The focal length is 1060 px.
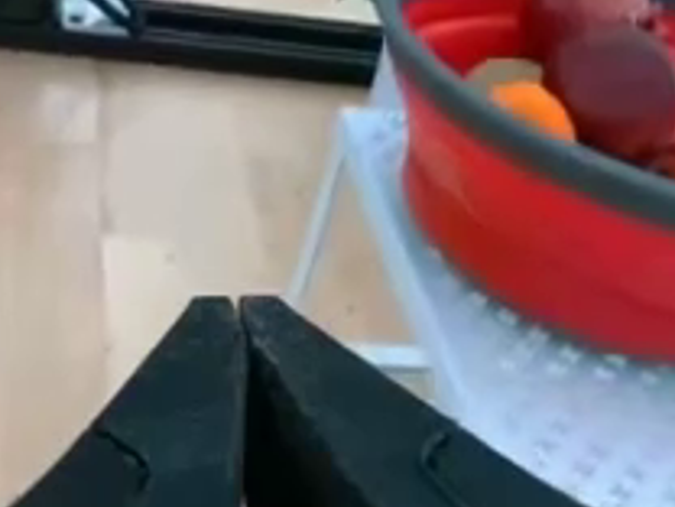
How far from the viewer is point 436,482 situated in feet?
0.230

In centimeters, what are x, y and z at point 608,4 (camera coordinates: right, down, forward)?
(9.5, -9.0, 39.7)

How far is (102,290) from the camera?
0.535 meters

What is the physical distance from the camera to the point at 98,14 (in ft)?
2.434

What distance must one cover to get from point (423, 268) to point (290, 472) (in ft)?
0.969

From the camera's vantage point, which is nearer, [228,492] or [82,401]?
[228,492]

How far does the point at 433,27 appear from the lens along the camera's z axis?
1.377ft

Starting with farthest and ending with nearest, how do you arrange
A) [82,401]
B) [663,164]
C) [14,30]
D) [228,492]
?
[14,30] → [82,401] → [663,164] → [228,492]

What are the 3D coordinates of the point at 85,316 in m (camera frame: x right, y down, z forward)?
(-0.126, 0.032, 0.516)

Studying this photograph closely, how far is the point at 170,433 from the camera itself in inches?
2.90

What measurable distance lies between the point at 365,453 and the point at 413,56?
26.2 centimetres

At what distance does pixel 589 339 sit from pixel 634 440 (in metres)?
0.034

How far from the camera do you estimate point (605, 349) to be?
14.15 inches

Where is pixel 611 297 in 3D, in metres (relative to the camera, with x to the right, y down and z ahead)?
(0.079, 0.012, 0.335)

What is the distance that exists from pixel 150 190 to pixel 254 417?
0.546m

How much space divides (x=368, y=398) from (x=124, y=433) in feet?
0.063

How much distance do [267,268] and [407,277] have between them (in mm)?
223

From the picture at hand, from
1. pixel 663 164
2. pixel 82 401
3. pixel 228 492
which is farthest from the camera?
pixel 82 401

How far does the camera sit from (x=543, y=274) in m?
0.341

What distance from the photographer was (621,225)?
30.6 centimetres

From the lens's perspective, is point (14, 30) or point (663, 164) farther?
point (14, 30)

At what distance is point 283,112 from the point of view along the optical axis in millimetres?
740
